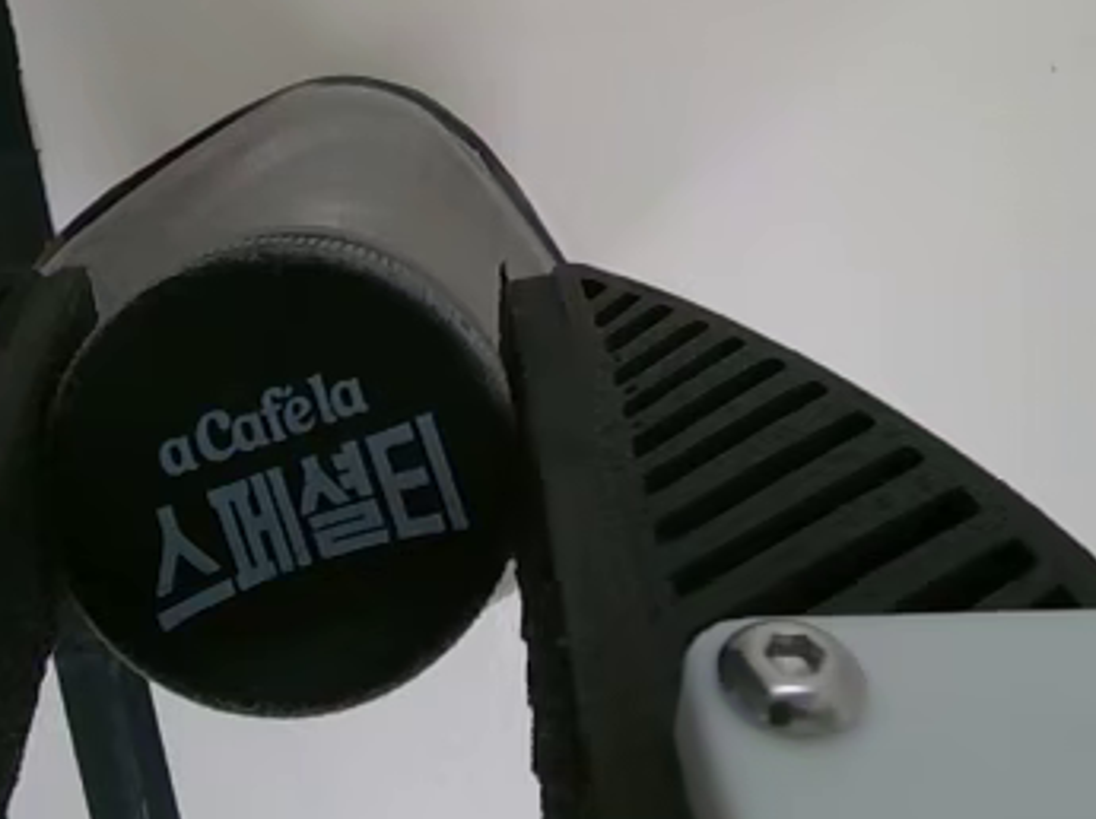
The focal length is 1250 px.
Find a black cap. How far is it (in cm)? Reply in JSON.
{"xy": [284, 433], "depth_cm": 9.8}
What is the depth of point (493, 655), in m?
0.265
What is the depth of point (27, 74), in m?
0.266
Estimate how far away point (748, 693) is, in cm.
6.0
